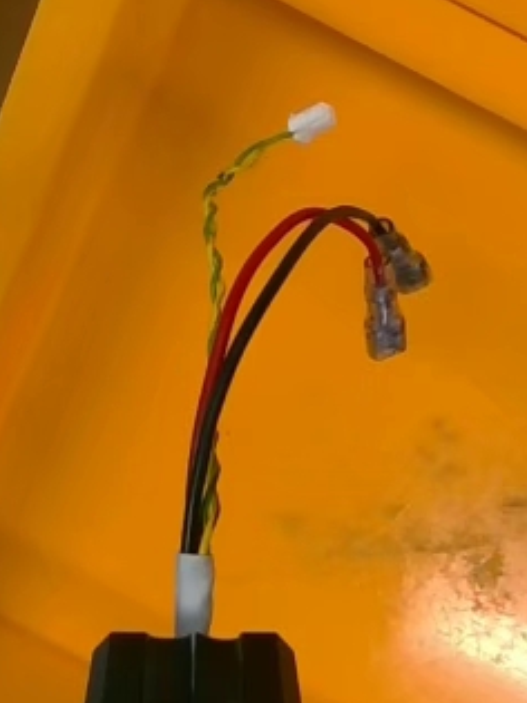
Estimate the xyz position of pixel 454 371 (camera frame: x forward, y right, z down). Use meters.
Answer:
(0.278, 0.058, 0.005)

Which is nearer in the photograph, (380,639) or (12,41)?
(12,41)

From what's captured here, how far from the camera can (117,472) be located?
0.316 m

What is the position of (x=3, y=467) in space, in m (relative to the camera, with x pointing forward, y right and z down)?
(0.322, -0.095, 0.042)

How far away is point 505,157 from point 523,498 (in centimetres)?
11.4

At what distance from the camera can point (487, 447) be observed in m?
0.289

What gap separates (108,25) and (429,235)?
12.0 centimetres

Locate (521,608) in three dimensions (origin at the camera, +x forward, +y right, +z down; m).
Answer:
(0.318, 0.086, 0.085)

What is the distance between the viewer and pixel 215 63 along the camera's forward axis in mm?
242

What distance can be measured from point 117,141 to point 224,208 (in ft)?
0.124

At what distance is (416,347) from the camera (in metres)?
0.275

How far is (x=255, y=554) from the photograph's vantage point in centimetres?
32.3

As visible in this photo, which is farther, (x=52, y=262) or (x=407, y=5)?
(x=52, y=262)

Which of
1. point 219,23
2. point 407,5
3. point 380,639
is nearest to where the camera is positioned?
point 407,5

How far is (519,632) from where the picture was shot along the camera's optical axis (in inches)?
12.71

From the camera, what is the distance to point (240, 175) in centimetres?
25.7

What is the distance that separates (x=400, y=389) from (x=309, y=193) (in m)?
0.070

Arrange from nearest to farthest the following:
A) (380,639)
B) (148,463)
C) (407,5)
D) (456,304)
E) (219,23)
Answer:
1. (407,5)
2. (219,23)
3. (456,304)
4. (148,463)
5. (380,639)

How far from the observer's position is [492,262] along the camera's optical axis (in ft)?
0.851

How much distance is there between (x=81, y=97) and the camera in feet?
0.607

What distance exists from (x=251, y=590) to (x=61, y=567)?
72mm

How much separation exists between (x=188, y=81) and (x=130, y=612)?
0.671 feet
